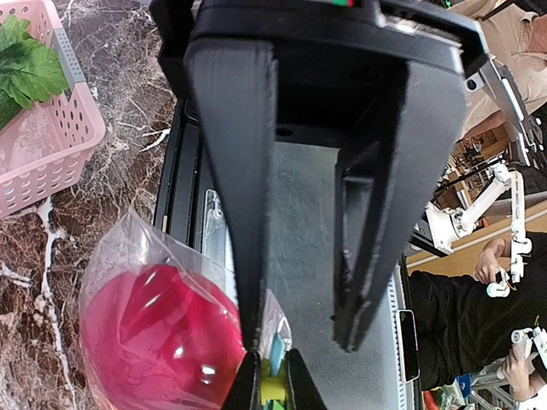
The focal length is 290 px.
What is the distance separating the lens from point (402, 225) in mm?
65

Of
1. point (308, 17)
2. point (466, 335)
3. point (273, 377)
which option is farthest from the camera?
point (466, 335)

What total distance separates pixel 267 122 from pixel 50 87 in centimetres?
26.5

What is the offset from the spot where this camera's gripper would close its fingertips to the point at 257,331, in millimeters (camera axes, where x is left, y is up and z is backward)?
(5, 16, 10)

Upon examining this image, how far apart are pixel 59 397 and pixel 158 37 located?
49.3 centimetres

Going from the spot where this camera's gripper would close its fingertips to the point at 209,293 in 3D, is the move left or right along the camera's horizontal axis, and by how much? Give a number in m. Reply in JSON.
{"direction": "left", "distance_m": 0.025}

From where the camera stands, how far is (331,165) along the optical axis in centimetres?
57.0

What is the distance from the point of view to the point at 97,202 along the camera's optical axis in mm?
256

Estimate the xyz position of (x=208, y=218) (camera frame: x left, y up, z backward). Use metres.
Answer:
(0.066, -0.014, -0.333)

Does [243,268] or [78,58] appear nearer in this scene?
[243,268]

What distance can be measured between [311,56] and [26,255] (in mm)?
264

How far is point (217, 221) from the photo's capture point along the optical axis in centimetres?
33.9

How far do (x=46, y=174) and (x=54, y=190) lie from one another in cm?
4.4

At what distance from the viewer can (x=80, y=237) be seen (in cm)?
23.3

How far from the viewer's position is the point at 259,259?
7.0 cm

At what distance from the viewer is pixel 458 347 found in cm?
68.7

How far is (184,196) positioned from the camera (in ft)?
1.068

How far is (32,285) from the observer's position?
18.7cm

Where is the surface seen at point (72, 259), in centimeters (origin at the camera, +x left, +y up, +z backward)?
(17.3, -4.8, -22.0)

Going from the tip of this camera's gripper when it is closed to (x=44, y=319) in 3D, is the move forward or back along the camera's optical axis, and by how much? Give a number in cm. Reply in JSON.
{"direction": "forward", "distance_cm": 9.1}

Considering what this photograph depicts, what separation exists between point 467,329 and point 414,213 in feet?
3.054

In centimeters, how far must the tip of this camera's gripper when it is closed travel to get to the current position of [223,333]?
2.2

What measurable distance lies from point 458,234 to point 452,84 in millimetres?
892

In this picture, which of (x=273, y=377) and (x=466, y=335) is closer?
(x=273, y=377)

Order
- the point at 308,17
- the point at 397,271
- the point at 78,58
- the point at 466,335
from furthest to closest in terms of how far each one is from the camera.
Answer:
the point at 466,335 → the point at 397,271 → the point at 78,58 → the point at 308,17

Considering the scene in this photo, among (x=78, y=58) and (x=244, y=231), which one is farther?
(x=78, y=58)

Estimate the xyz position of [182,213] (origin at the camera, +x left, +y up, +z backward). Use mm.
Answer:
(92, -9, -316)
